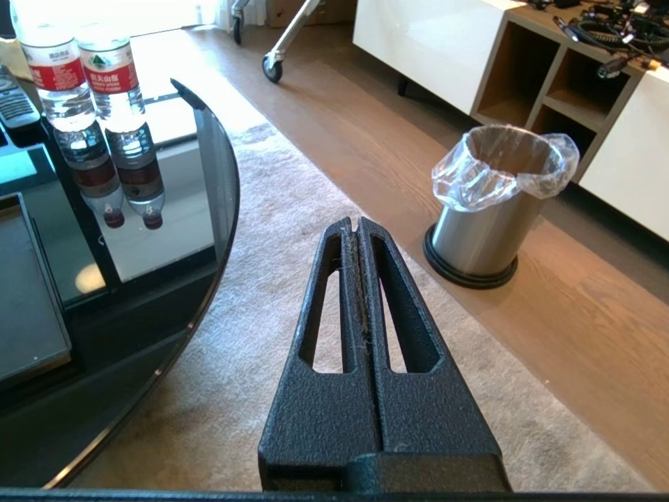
### What's the camera depth reading for pixel (553, 473) (inches)?
31.2 in

### Find the depth of pixel (355, 141). Report lengths in inches.
58.1 in

### Find the distance between pixel (546, 317) and the camera. Report lengths in inches.
40.7 in

### Looking from the camera, how much further away is pixel (606, 267) than pixel (488, 335) (inches)?
7.0 in

